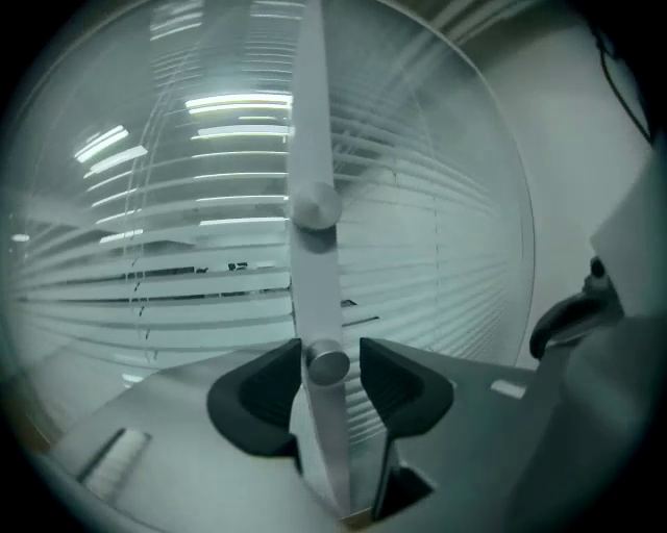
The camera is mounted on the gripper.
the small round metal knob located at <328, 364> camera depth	101mm.
